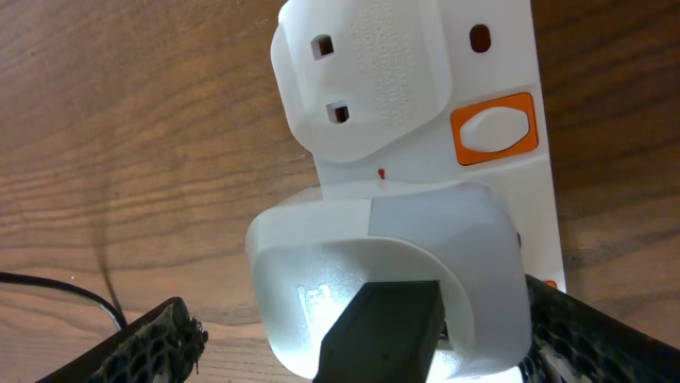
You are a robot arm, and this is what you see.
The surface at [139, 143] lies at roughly 16.8 centimetres from the camera.
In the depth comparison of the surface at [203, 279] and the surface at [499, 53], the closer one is the surface at [499, 53].
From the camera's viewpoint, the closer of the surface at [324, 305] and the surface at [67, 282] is the surface at [324, 305].
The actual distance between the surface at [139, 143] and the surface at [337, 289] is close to 14.0 centimetres.
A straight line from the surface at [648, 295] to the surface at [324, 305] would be 10.8 centimetres long.
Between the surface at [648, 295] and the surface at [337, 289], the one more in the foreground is the surface at [337, 289].
